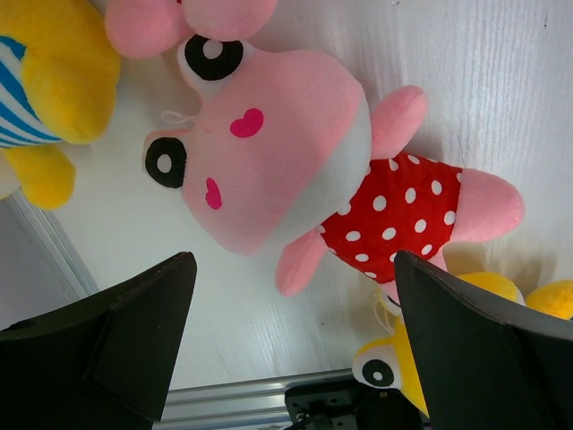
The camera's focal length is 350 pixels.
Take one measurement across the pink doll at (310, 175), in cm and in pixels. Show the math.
Physical size ≈ 18.6 cm
Endpoints: (182, 129), (487, 240)
Size in the image = sqrt((487 - 182)^2 + (240 - 129)^2) = 325 px
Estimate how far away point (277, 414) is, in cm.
37.6
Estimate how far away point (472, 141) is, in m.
0.231
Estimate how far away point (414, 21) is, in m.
0.199
